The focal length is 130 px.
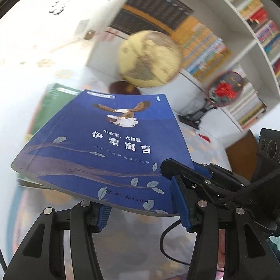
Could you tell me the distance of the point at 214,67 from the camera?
47.8 cm

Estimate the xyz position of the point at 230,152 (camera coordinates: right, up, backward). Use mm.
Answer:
(655, -83, -799)

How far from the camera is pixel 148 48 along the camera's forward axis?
0.267 m

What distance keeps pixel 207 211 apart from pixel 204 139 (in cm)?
64.7

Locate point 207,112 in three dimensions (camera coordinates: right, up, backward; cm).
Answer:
(35.1, 14.3, -61.6)

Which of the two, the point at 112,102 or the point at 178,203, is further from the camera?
the point at 112,102

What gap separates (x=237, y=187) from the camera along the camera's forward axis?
0.399 ft

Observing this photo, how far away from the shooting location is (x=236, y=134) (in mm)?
728

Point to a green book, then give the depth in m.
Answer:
[59, 93], 0.232 m

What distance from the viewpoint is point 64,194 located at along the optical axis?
189mm

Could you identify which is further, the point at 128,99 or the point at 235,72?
the point at 235,72

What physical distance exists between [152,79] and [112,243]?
383 millimetres

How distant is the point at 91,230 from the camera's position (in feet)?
0.198

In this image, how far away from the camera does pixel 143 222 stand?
23.5 centimetres

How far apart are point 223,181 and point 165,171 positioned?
0.080m

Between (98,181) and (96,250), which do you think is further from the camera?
(96,250)

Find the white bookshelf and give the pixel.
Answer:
[251, 46]

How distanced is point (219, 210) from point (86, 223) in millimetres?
84

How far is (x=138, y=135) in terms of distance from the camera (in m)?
0.169
